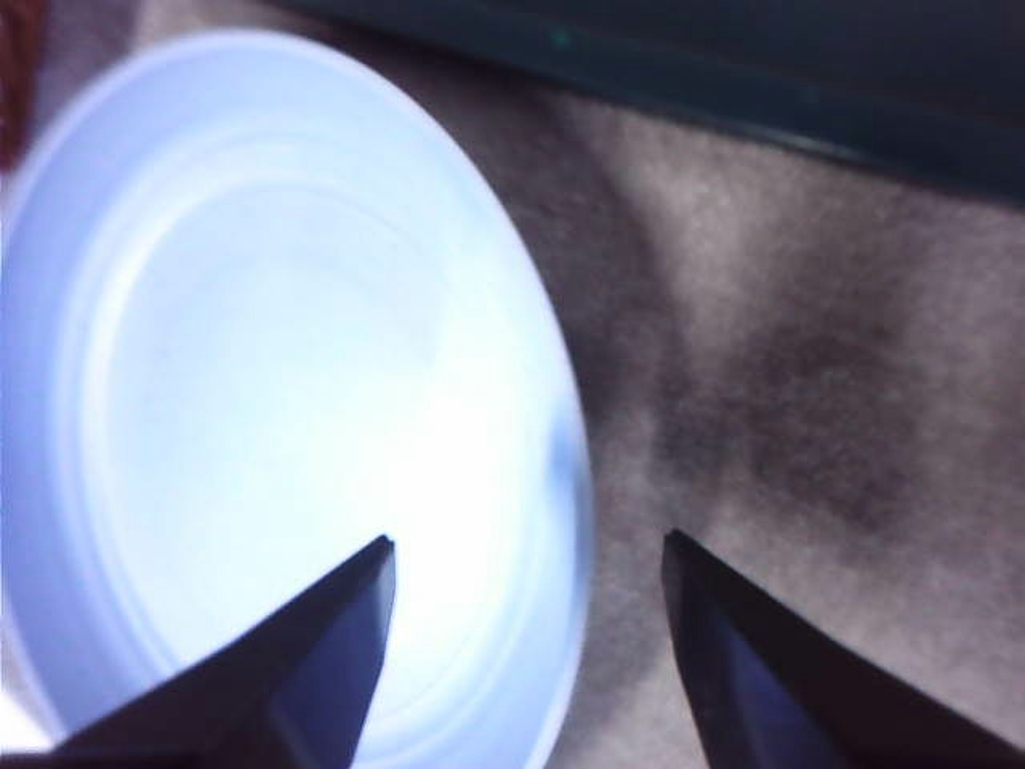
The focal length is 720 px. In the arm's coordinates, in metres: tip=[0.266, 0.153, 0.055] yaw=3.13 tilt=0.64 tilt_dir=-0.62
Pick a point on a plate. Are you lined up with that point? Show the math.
Plate: pixel (285, 351)
Spot straight below the gripper: (582, 533)
Error right in the image ≈ -0.086 m
Error up in the image ≈ 0.035 m
Image right, in the arm's axes = (cos(yaw), sin(yaw)) = (cos(3.13), sin(3.13)) = (-1.000, 0.012)
Image up, in the arm's axes = (-sin(yaw), cos(yaw)) = (-0.012, -1.000)
Move = error right · image right + error up · image up = -0.086 · (-1.000, 0.012) + 0.035 · (-0.012, -1.000) = (0.086, -0.036) m
Goal = tip + move = (0.266, 0.153) + (0.086, -0.036) = (0.352, 0.117) m
Length of the move = √(0.086² + (-0.036)²) = 0.093 m
Lined up (within 0.02 m)? 0.093 ≥ 0.02, so no
